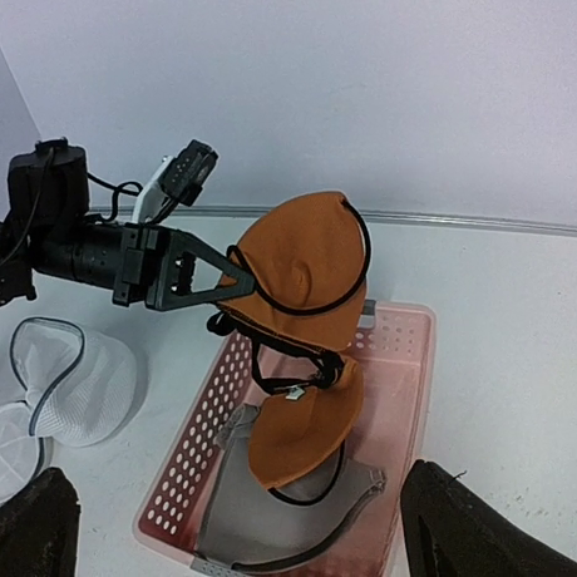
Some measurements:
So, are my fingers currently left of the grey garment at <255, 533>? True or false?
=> true
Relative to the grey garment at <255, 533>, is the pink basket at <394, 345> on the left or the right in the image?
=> right
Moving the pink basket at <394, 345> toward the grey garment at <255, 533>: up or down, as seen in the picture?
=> down
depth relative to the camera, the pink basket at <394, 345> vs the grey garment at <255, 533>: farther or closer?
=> farther
